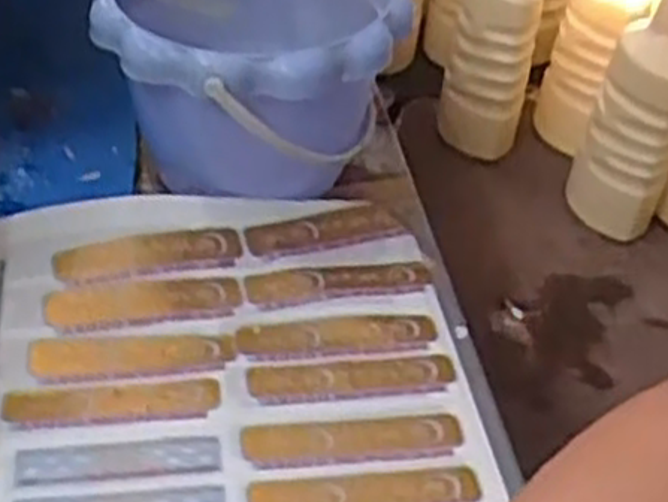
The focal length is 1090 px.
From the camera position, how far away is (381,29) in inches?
20.01

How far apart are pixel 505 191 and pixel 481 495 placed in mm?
676

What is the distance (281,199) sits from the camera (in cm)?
56.0

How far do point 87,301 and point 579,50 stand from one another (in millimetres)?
685

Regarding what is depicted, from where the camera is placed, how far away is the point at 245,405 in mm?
475

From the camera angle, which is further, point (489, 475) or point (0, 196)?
point (0, 196)

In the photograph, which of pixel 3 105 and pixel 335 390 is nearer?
pixel 335 390

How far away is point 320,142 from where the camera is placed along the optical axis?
51.4 cm

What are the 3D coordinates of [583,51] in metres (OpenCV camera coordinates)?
(0.235, -0.189, 1.049)

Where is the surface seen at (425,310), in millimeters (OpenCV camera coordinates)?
(43, 28, 527)

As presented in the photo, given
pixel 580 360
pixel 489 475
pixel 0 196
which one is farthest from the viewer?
pixel 580 360

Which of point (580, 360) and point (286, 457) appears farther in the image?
point (580, 360)

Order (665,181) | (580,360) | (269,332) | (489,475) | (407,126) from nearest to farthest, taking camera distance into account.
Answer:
(489,475)
(269,332)
(580,360)
(665,181)
(407,126)

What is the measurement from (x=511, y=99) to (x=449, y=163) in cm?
10.9

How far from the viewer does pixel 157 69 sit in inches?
19.05

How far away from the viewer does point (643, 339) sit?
92.1 cm

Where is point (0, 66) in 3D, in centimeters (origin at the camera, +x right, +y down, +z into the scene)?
(-20.4, -11.3, 65.3)

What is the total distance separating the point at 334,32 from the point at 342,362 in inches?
7.65

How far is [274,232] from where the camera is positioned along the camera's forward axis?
1.794 feet

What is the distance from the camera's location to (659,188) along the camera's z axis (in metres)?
0.98

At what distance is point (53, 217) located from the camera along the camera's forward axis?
20.79 inches

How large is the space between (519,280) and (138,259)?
51.5 centimetres

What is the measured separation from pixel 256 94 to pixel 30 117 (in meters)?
0.20
